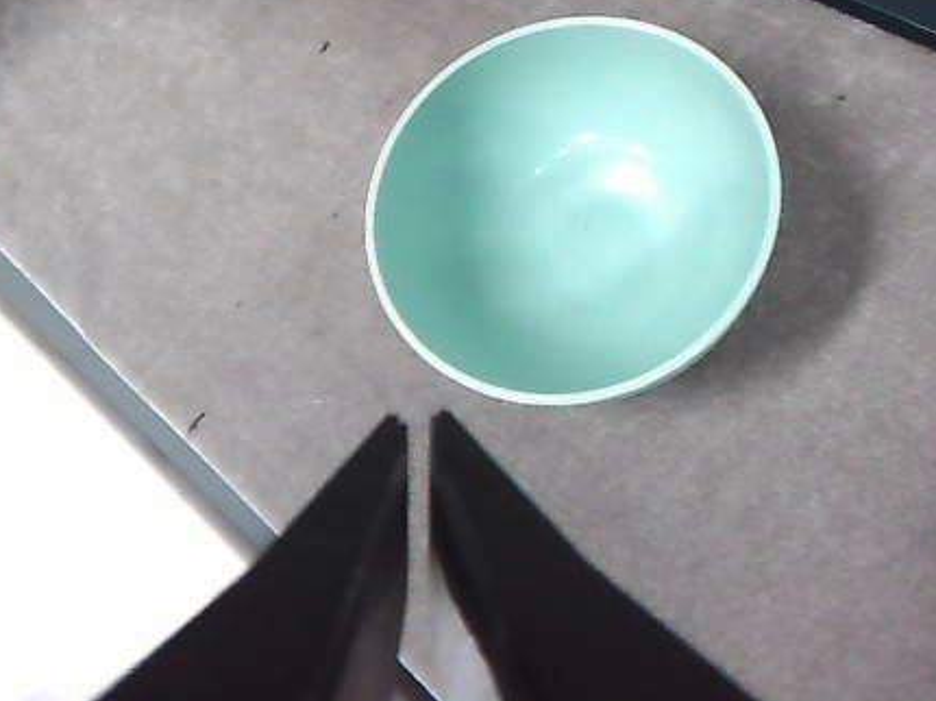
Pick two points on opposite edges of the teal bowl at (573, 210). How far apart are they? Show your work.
Real size ≈ 11.8 cm
Edge pixels: (366, 211), (780, 211)
Apparent size = 780 − 366 = 414 px
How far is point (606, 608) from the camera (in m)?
0.078
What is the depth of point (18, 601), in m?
0.357
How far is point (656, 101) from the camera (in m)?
0.307
